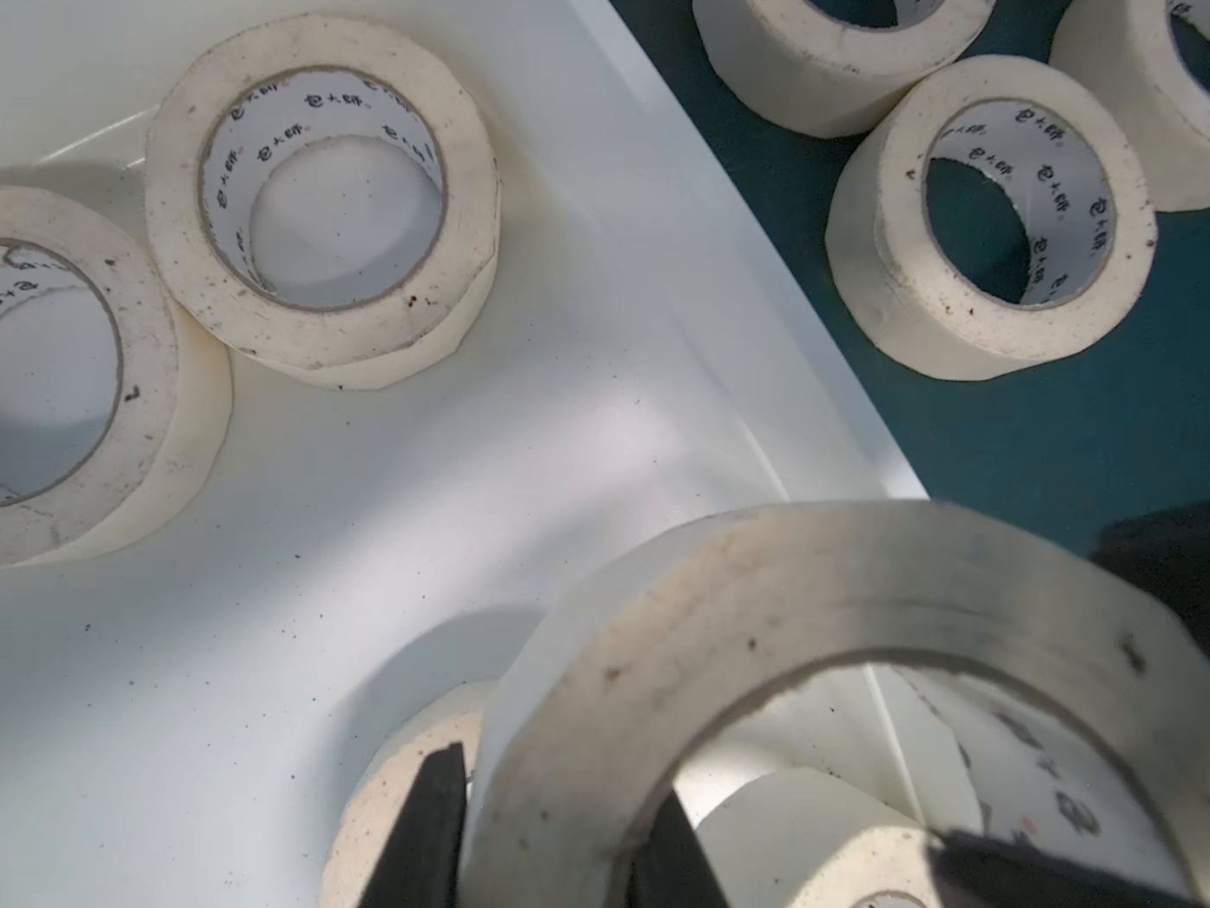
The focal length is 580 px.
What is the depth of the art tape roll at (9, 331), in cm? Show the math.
Physical size ≈ 11.0 cm
Edge pixels: (9, 187), (9, 565)
Apparent size = 565 − 187 = 378 px
Depth = focal length × physical size / apparent size = 580 × 11.0 / 378 = 16.9 cm
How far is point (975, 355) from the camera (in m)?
0.225
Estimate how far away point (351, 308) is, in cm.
19.1
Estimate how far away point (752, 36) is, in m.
0.229
